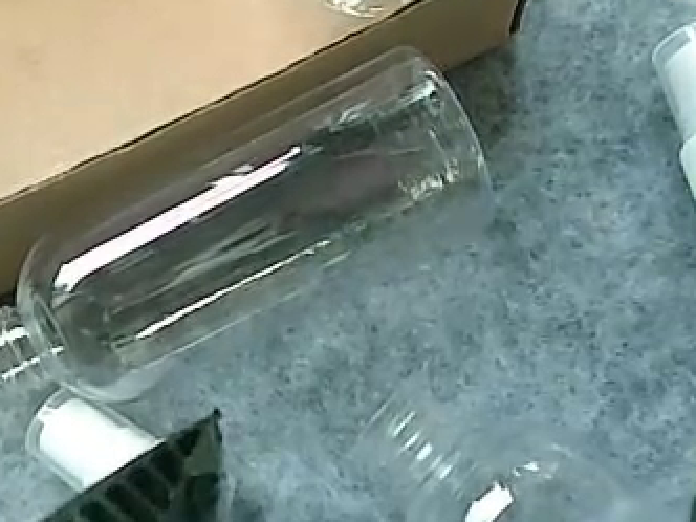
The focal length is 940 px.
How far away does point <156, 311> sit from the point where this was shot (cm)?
18.7 cm
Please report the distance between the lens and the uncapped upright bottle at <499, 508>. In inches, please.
7.6 in
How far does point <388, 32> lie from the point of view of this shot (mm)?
193 mm
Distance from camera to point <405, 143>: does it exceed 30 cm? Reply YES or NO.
NO
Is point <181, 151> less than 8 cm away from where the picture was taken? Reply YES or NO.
NO
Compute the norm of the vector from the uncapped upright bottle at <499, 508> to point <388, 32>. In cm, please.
9.8 cm
